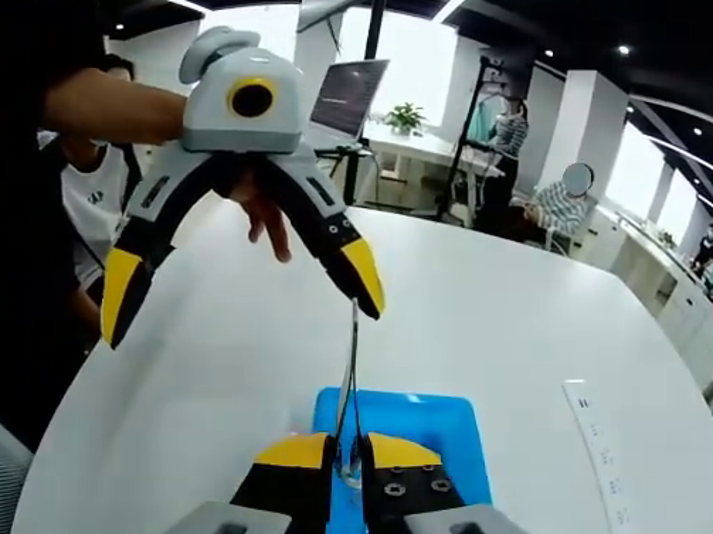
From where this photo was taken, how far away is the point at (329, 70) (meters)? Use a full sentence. Measured from the camera, the point at (329, 70) is 0.835 meters away.
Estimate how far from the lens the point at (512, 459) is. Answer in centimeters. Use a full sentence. The camera sees the point at (512, 459) at a depth of 21.3 centimeters.
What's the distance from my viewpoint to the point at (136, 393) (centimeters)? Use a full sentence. Relative to the camera, the point at (136, 393) sits at a depth of 20.6 centimeters.
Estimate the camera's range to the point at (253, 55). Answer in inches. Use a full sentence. From the viewpoint of this photo, the point at (253, 55) is 5.2 inches away.
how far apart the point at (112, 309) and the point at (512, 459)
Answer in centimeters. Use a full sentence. As the crow flies, the point at (112, 309) to the point at (512, 459) is 33.1 centimeters.
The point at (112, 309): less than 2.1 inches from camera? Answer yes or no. no
